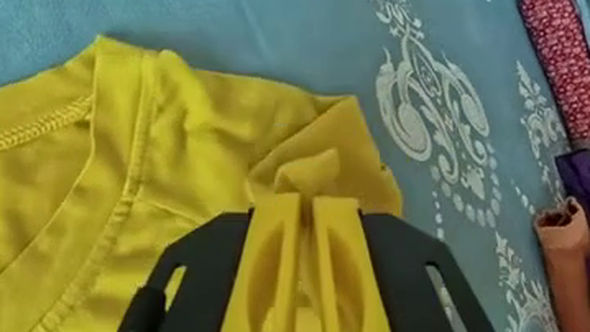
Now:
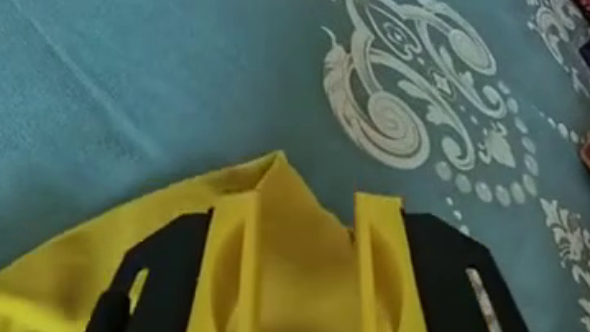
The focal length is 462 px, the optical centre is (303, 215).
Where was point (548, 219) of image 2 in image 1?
[497, 248]
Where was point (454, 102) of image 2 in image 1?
[453, 138]
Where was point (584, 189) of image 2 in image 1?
[529, 246]
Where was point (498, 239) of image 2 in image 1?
[459, 242]
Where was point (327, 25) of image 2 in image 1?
[387, 48]
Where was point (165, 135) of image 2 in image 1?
[281, 57]
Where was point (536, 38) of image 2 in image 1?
[524, 132]
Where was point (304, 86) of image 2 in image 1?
[365, 76]
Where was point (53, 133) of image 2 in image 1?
[219, 18]
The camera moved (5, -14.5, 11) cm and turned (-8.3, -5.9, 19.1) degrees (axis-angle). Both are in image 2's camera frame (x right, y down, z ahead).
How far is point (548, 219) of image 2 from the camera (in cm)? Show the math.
Match in image 1: (497, 248)
Lens distortion: too large to triangulate
Depth by eye ≈ 46.2 cm
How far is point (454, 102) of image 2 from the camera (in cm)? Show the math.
Match in image 1: (453, 138)
Lens distortion: too large to triangulate
Depth by eye ≈ 44.6 cm
